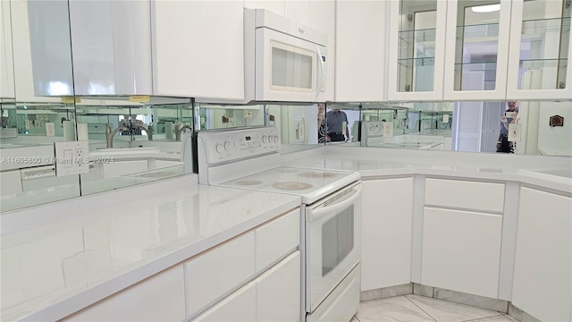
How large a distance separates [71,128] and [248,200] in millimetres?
668

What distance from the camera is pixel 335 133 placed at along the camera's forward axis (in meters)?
3.00

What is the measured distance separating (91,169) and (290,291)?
2.88ft

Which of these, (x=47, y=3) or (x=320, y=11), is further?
(x=320, y=11)

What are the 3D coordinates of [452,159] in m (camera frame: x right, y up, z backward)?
(1.14, 0.01, -2.64)

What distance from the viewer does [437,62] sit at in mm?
2453

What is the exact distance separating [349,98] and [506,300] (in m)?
1.53

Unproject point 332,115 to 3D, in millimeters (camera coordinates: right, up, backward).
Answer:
(360, 346, -2969)

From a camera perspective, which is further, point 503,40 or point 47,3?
point 503,40

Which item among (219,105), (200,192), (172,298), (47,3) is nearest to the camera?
(172,298)

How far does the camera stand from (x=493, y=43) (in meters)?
2.33

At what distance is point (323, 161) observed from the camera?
2.62 meters

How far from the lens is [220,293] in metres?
1.15

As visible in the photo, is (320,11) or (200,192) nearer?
(200,192)

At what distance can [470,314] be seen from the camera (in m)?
2.26

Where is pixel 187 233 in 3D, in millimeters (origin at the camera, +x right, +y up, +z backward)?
(-280, -207, -1099)

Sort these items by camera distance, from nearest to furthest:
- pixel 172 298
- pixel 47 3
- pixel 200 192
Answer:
pixel 172 298 → pixel 47 3 → pixel 200 192

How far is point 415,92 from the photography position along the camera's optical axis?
2535mm

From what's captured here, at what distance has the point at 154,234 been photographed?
1090mm

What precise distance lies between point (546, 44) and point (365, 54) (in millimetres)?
1035

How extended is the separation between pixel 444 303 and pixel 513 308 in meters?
0.37

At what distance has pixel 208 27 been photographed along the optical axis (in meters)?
1.44

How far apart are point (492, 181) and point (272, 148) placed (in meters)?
1.23
